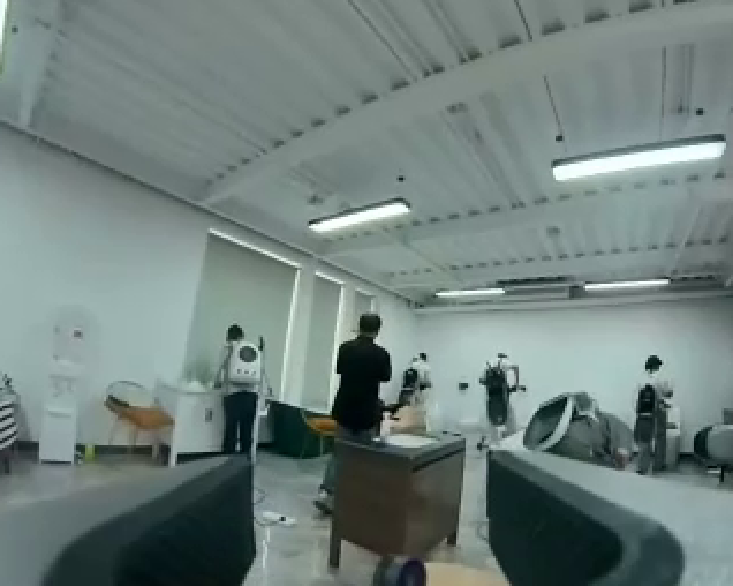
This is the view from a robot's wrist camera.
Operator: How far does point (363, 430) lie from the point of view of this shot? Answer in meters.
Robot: Approx. 2.520 meters.
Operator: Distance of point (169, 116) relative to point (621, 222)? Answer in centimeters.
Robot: Approx. 437.1 centimeters.
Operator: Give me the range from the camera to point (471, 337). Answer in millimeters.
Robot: Approx. 5195 millimeters.
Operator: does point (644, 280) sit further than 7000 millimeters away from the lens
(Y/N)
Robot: N.
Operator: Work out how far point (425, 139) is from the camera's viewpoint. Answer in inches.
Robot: Approx. 95.3 inches.
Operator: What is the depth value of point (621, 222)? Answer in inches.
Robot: Approx. 124.6 inches.
